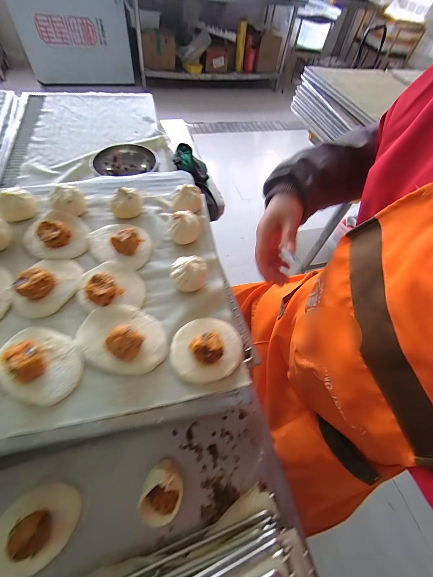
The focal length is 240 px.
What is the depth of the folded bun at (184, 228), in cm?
40.7
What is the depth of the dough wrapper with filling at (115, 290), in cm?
34.2
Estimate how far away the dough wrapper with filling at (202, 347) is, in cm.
30.5
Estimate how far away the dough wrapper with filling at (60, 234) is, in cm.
38.2
